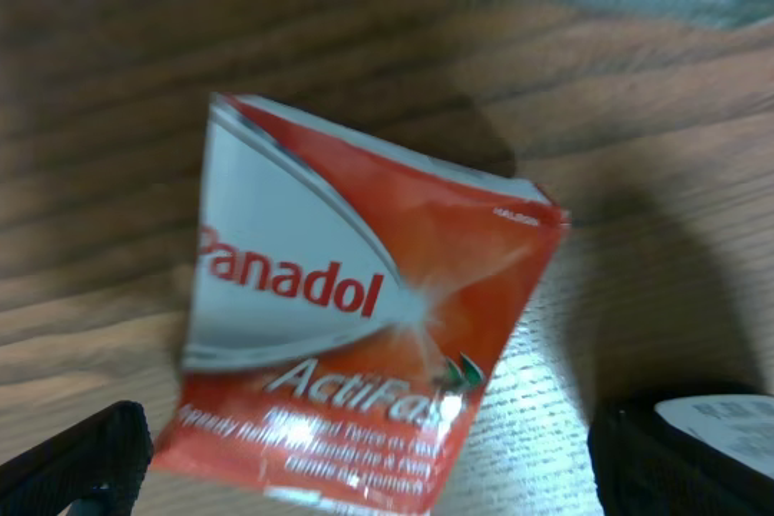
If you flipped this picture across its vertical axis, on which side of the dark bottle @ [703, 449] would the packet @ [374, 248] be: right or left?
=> Right
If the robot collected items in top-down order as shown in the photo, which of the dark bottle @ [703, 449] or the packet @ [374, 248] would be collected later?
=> The dark bottle
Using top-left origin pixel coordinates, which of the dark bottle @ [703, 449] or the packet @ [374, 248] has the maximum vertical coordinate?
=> The dark bottle
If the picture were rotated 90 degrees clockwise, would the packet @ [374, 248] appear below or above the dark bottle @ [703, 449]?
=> Above
